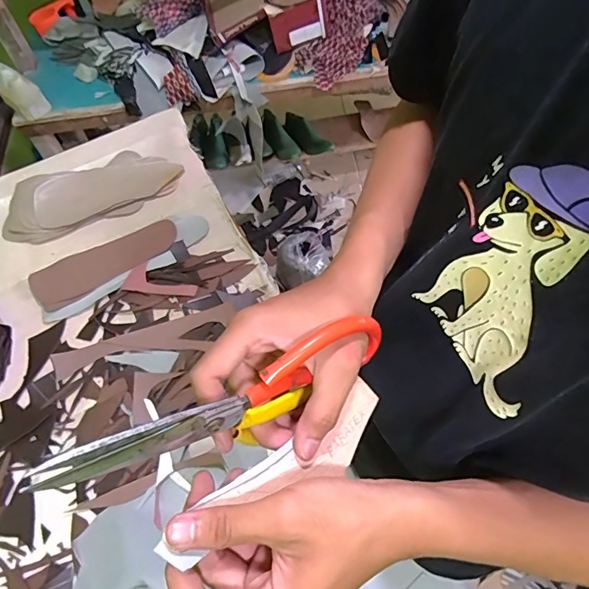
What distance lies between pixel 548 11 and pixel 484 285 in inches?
5.45

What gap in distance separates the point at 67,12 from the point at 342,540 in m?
1.443

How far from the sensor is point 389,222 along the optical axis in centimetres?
34.8

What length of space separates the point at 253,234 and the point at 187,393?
1.013 meters

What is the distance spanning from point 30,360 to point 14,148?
3.794 feet

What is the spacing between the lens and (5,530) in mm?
578

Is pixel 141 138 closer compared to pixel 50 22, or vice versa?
pixel 141 138

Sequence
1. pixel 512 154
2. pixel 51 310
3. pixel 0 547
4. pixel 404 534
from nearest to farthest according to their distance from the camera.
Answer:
pixel 512 154 < pixel 404 534 < pixel 0 547 < pixel 51 310

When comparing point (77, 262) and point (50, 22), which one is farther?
point (50, 22)

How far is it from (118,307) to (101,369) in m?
0.105

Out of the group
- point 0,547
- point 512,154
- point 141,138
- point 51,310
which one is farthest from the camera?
point 141,138

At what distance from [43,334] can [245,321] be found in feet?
1.861

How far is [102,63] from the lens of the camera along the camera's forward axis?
1095 millimetres

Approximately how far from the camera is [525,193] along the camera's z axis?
0.223 meters

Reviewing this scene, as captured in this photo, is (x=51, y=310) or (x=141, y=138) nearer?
(x=51, y=310)

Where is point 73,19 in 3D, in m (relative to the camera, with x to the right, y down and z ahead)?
(-0.581, -0.724, 1.183)

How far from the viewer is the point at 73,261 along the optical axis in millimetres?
761

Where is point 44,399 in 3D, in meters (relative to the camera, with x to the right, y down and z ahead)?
(-0.362, 0.152, 0.651)

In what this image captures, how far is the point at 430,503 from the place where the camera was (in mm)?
254

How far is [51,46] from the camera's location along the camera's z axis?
1.162m

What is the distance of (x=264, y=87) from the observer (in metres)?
1.104

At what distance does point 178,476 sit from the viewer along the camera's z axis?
590 millimetres

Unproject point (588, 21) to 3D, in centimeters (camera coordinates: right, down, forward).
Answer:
(11.7, -10.9, 18.0)
